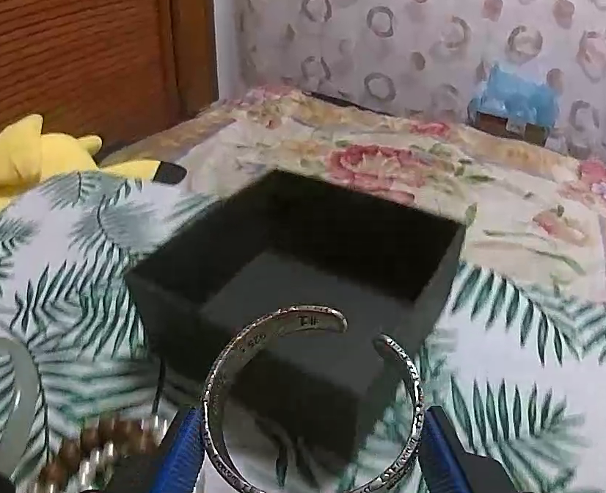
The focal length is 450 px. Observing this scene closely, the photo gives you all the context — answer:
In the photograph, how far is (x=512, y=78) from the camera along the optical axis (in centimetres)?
173.0

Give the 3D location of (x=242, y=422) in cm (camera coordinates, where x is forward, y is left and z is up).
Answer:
(20.3, 2.9, -8.3)

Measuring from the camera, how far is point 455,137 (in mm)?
1259

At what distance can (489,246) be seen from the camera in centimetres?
81.7

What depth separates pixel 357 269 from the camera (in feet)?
0.919

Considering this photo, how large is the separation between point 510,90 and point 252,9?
1.307 m

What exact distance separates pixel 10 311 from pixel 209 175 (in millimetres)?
774

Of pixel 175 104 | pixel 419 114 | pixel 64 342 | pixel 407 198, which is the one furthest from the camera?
pixel 419 114

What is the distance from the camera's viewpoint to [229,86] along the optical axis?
2.398 meters

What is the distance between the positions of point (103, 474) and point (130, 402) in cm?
5.0

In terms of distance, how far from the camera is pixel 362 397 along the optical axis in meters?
0.151

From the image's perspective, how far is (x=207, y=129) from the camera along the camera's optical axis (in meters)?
1.212

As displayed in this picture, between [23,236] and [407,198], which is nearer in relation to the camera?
[23,236]

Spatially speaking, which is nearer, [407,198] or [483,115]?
[407,198]

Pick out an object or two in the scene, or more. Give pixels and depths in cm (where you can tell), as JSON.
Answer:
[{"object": "open silver cuff bracelet", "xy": [233, 470]}, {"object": "open black box", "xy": [299, 279], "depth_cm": 28.6}, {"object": "flowered bed", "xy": [461, 176], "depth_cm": 106.9}, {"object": "yellow plush toy", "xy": [13, 184], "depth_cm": 62.4}]

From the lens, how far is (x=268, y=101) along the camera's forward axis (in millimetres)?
1416

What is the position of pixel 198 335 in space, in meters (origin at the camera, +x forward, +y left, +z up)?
(0.191, 0.046, -0.038)

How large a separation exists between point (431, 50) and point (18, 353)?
80.56 inches
